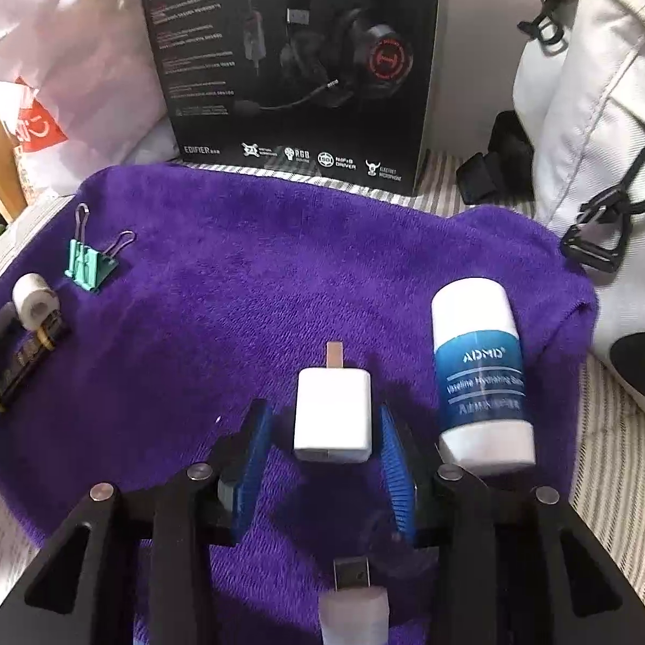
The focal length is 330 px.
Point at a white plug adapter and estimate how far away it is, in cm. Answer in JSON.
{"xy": [332, 421], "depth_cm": 10.6}
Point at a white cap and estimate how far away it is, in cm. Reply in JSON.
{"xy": [353, 600], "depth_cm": 7.7}
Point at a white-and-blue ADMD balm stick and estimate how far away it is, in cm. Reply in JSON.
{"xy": [480, 378], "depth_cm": 10.4}
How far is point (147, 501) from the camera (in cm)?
6.7
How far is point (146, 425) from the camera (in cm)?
13.0
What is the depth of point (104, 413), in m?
0.133
